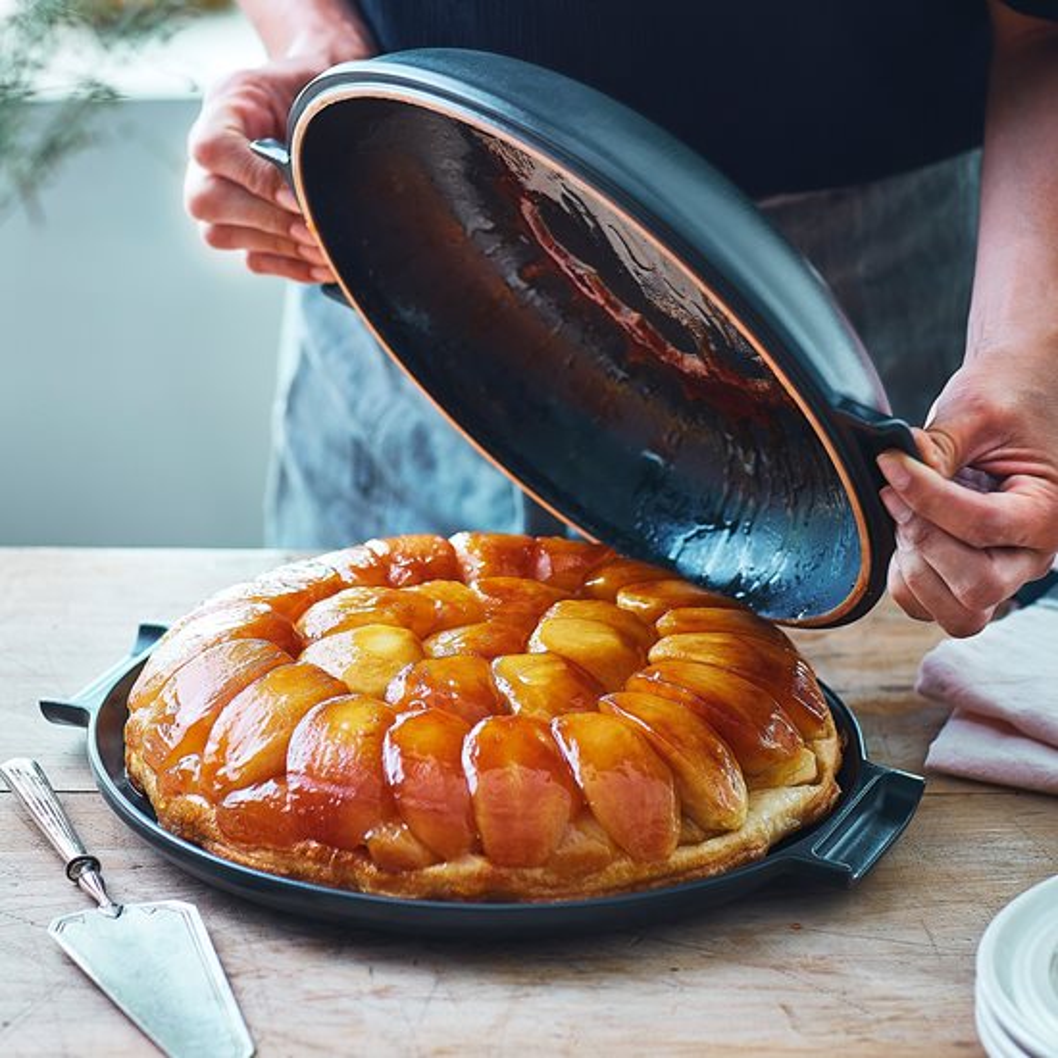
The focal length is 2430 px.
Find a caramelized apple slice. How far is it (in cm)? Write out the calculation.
Location: (756, 670)
Edge pixels: (668, 635), (828, 710)
Size in the image = √((828 − 668)² + (710 − 635)²) = 177 px
Actual size ≈ 7.4 cm
Distance = focal length × actual size ÷ size in the image = 2430 × 7.4 ÷ 177 = 101.6 cm
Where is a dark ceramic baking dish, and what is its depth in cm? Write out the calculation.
Location: (433, 918)
Edge pixels: (102, 795), (872, 864)
Size in the image = √((872 − 102)² + (864 − 795)²) = 773 px
Actual size ≈ 30.1 cm
Distance = focal length × actual size ÷ size in the image = 2430 × 30.1 ÷ 773 = 94.6 cm
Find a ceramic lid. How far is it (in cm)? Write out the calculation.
Location: (603, 322)
Edge pixels: (326, 74), (880, 570)
Size in the image = √((880 − 326)² + (570 − 74)²) = 744 px
Actual size ≈ 31.7 cm
Distance = focal length × actual size ÷ size in the image = 2430 × 31.7 ÷ 744 = 103.5 cm
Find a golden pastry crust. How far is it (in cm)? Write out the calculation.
Location: (483, 724)
Edge pixels: (131, 712), (835, 735)
Size in the image = √((835 − 131)² + (735 − 712)²) = 704 px
Actual size ≈ 27.8 cm
Distance = focal length × actual size ÷ size in the image = 2430 × 27.8 ÷ 704 = 96.0 cm
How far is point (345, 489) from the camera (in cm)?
145.4
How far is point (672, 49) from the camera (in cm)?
113.2
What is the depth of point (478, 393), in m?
1.119
